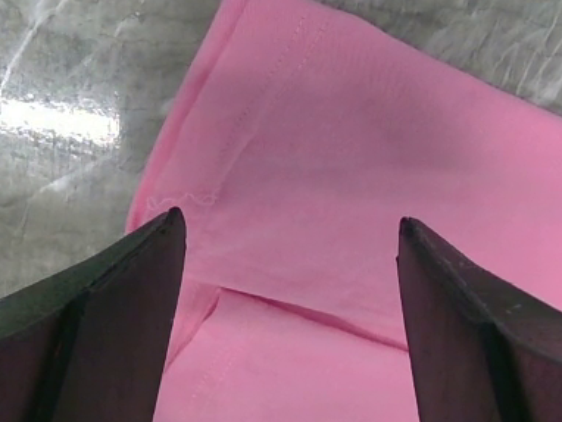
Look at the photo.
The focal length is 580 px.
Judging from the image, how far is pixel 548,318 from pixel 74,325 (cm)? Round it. ~7 cm
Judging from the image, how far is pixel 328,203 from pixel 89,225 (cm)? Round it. ~8 cm
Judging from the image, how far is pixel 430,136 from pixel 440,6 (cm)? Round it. ~4 cm
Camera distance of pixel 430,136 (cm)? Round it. ~20 cm
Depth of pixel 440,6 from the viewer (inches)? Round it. ~7 in
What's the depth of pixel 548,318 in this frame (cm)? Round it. ~8 cm
